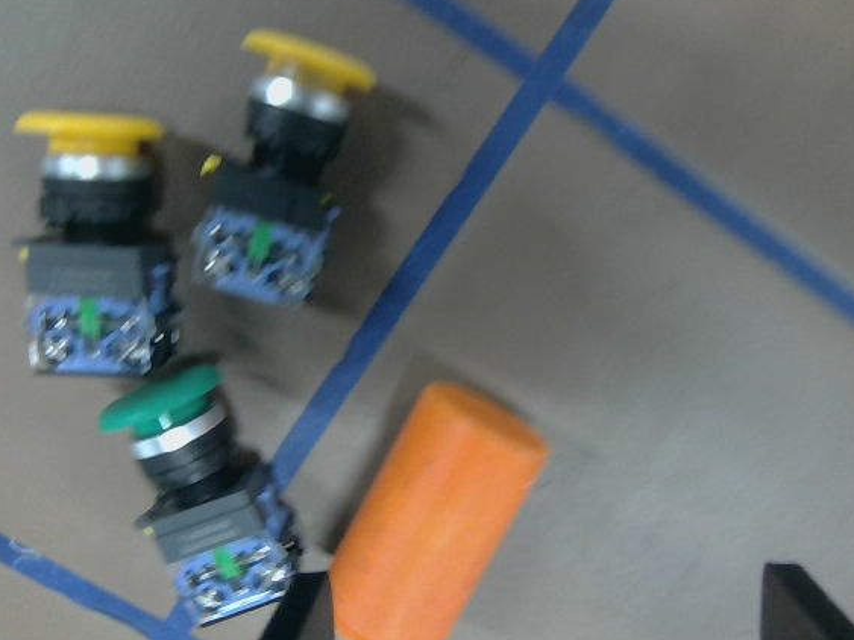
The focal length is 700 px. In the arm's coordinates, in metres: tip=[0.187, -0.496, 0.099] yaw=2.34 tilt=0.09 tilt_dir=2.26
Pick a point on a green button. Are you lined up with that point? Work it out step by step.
Green button: at (160, 405)
Where the gripper would land: (510, 495)
Gap right in the image ~ -0.104 m
Gap up in the image ~ 0.032 m
Image right, in the arm's axes = (cos(yaw), sin(yaw)) = (cos(2.34), sin(2.34)) = (-0.696, 0.718)
Image up, in the arm's axes = (-sin(yaw), cos(yaw)) = (-0.718, -0.696)
Move = gap right * image right + gap up * image up = -0.104 * (-0.696, 0.718) + 0.032 * (-0.718, -0.696) = (0.049, -0.097) m
New position = tip + move = (0.187, -0.496) + (0.049, -0.097) = (0.236, -0.593) m
Distance to move = sqrt(0.049**2 + (-0.097)**2) = 0.109 m
Lined up (within 0.02 m)? 0.109 >= 0.02, so no
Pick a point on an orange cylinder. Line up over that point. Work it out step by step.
Orange cylinder: at (463, 464)
Where the gripper would land: (510, 495)
Gap right in the image ~ -0.014 m
Gap up in the image ~ 0.011 m
Image right, in the arm's axes = (cos(yaw), sin(yaw)) = (cos(2.34), sin(2.34)) = (-0.696, 0.718)
Image up, in the arm's axes = (-sin(yaw), cos(yaw)) = (-0.718, -0.696)
Move = gap right * image right + gap up * image up = -0.014 * (-0.696, 0.718) + 0.011 * (-0.718, -0.696) = (0.002, -0.018) m
New position = tip + move = (0.187, -0.496) + (0.002, -0.018) = (0.189, -0.514) m
Distance to move = sqrt(0.002**2 + (-0.018)**2) = 0.018 m
Already lined up (within 0.02 m)? 0.018 < 0.02, so yes
